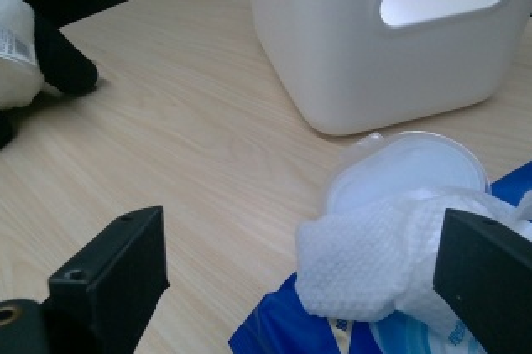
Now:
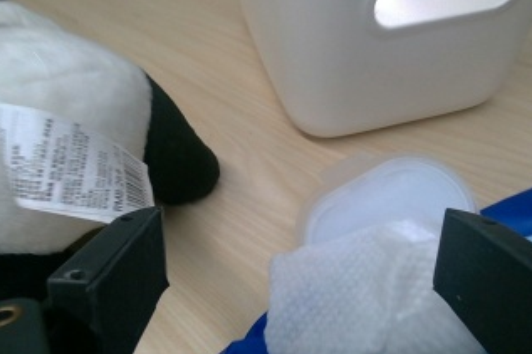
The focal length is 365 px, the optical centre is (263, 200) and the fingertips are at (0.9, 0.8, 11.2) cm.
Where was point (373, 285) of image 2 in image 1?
[393, 240]
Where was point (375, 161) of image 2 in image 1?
[387, 141]
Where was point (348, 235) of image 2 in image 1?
[367, 205]
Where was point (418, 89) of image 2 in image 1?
[424, 86]
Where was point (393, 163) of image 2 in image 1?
[404, 142]
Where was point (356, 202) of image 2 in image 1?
[373, 176]
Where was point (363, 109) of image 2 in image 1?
[373, 106]
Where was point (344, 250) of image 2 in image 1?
[365, 217]
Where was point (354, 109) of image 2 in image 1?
[365, 107]
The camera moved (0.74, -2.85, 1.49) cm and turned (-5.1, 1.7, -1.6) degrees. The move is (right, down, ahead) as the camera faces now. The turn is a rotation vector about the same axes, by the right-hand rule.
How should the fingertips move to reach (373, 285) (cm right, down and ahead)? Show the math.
Same point in image 1: (393, 240)
Lens distortion: small
Corrected for the turn = (393, 240) rotated by (5.1, -1.7, 1.6) degrees = (379, 211)
Parallax in y = 211 - 285 = -74 px
Pixels from centre = 211 - 200 = 11 px
Depth = (focal length * move down - pixels from centre * move ahead) / parallax = (365 * (-2.85) - 11 * 1.49) / (-74) = (-1040.25 - 16.39) / (-74) = -1056.64 / (-74) = 14.3 cm
Right of the camera = (x - centre x) * depth / focal length = (373 - 263) * 14.3 / 365 = 4.3 cm
Down from the camera = (y - centre y) * depth / focal length = (285 - 200) * 14.3 / 365 = 3.3 cm
Offset = (right, down, depth) - fingertips = (4.3, 3.3, 14.3) - (0.9, 0.8, 11.2) = (3.4, 2.5, 3.1) cm
If I closed now, would that point be between the fingertips? no
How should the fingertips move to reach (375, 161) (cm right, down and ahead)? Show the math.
Same point in image 1: (387, 141)
Lens distortion: small
Corrected for the turn = (387, 141) rotated by (5.1, -1.7, 1.6) degrees = (379, 111)
Parallax in y = 111 - 161 = -50 px
Pixels from centre = 111 - 200 = -89 px
Depth = (focal length * move down - pixels from centre * move ahead) / parallax = (365 * (-2.85) - (-89) * 1.49) / (-50) = (-1040.25 - (-132.61)) / (-50) = -907.64 / (-50) = 18.2 cm
Right of the camera = (x - centre x) * depth / focal length = (375 - 263) * 18.2 / 365 = 5.6 cm
Down from the camera = (y - centre y) * depth / focal length = (161 - 200) * 18.2 / 365 = -1.9 cm
Offset = (right, down, depth) - fingertips = (5.6, -1.9, 18.2) - (0.9, 0.8, 11.2) = (4.7, -2.7, 7.0) cm
If I closed now, would that point be between the fingertips? no
